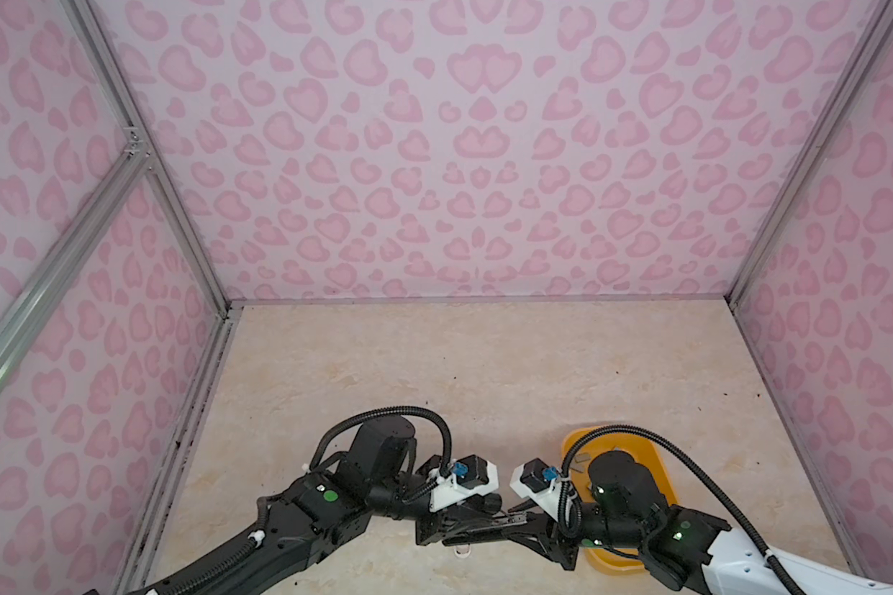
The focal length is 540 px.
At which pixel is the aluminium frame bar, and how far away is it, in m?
(13, 326), 0.660 m
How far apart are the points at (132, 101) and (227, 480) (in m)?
0.659
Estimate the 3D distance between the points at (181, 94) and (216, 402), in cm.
56.1
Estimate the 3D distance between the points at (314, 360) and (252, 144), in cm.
43.2
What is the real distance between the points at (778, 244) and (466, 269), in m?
0.653
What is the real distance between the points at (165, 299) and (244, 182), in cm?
27.8
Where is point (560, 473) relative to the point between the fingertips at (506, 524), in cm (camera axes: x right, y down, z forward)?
5.6, -9.8, -10.5
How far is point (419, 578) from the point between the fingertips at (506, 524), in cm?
18.6
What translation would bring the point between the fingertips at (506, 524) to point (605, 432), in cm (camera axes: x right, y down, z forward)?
10.9, -15.0, -11.5
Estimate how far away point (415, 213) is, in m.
1.097
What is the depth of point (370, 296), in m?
1.267
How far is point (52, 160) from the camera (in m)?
0.766
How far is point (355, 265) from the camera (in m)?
1.202
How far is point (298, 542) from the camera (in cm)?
53.0
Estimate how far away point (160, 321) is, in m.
1.041
